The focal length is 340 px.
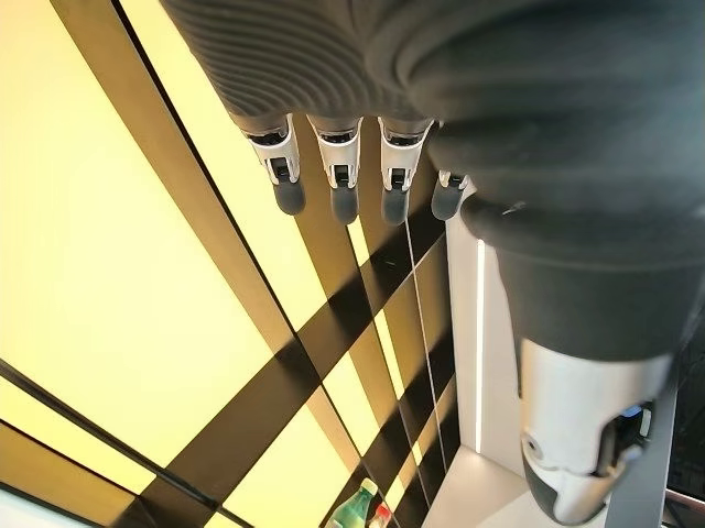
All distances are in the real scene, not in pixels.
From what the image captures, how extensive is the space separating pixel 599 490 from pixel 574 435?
0.030m

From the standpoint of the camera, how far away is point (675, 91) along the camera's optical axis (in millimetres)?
44

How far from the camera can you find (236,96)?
8.4cm

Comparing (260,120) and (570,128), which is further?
(260,120)

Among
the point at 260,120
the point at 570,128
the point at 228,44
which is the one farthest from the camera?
the point at 260,120

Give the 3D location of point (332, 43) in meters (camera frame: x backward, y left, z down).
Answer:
(-0.063, 0.005, -0.044)

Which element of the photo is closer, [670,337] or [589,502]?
[670,337]

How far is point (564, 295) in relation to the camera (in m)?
0.064

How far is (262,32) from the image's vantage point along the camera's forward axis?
0.065 metres

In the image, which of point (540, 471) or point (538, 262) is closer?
point (538, 262)

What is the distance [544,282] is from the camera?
65 mm

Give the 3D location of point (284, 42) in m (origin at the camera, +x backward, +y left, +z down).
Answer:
(-0.065, 0.014, -0.046)

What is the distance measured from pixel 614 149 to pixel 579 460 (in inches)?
3.15

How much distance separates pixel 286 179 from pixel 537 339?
0.119 metres

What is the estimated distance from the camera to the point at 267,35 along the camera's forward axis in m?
0.065

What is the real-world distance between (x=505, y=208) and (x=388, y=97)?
0.035 m

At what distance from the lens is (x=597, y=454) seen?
0.293 ft

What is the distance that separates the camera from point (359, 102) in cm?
7.8

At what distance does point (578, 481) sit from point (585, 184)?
8.9 cm

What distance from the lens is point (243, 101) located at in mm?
86

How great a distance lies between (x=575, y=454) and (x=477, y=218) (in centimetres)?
7.0

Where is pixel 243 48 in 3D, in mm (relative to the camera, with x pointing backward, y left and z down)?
(-69, 23, -47)

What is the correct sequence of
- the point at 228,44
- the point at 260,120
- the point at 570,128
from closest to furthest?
the point at 570,128, the point at 228,44, the point at 260,120
